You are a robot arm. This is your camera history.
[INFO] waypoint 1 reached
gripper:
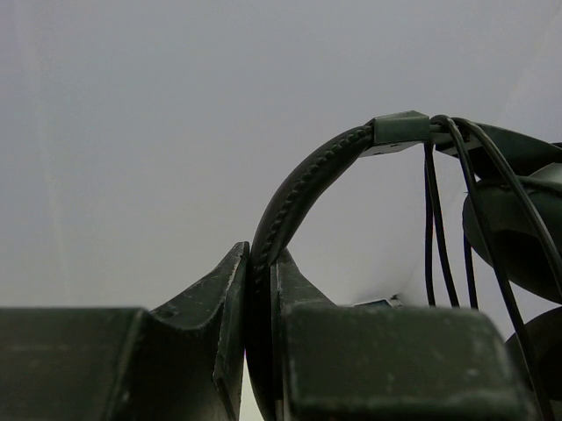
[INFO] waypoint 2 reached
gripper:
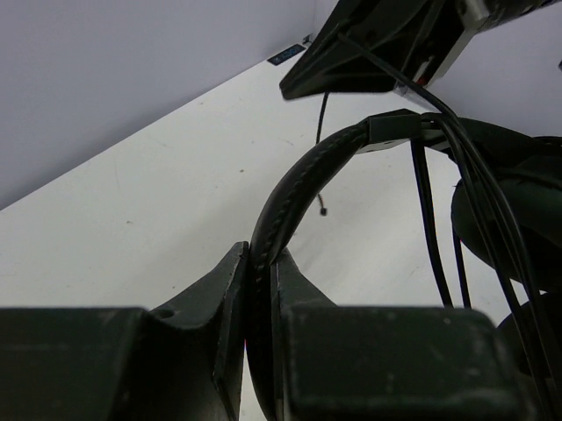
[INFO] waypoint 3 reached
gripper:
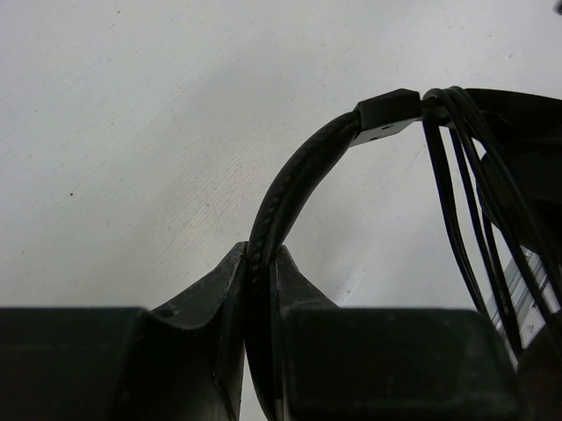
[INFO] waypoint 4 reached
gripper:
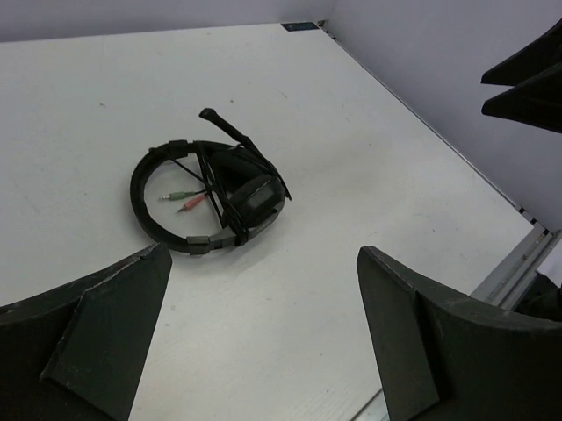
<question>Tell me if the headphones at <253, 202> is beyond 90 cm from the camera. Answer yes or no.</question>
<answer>No</answer>
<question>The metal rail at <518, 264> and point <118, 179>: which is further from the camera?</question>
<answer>The metal rail at <518, 264></answer>
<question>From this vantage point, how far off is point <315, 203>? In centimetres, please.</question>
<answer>About 52.4 cm</answer>
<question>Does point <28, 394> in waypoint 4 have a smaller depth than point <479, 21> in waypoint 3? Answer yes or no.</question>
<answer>Yes</answer>
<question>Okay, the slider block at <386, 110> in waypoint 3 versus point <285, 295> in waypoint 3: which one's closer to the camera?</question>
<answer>Point <285, 295> in waypoint 3</answer>
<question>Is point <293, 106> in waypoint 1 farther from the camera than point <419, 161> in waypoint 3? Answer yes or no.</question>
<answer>Yes</answer>
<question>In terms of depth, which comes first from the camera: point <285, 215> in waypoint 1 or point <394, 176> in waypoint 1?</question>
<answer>Point <285, 215> in waypoint 1</answer>
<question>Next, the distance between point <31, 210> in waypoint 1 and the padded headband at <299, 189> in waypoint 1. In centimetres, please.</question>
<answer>About 49.0 cm</answer>
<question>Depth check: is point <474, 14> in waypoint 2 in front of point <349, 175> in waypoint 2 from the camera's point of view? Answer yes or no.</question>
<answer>Yes</answer>
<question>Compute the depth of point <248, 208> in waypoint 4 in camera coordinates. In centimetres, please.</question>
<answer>About 40.1 cm</answer>
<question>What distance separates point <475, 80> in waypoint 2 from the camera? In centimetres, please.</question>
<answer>About 68.3 cm</answer>
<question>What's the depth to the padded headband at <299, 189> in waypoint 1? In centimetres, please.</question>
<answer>About 12.0 cm</answer>
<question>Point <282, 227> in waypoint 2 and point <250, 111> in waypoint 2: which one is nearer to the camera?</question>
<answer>Point <282, 227> in waypoint 2</answer>
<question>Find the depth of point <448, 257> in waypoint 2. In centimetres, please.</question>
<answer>About 52.4 cm</answer>
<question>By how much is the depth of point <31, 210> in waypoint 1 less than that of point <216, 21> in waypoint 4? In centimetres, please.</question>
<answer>25.3 cm</answer>
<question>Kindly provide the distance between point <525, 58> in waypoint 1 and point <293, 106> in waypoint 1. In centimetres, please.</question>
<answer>About 49.3 cm</answer>
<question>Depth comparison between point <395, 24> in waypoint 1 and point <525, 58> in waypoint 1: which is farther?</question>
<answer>Point <525, 58> in waypoint 1</answer>
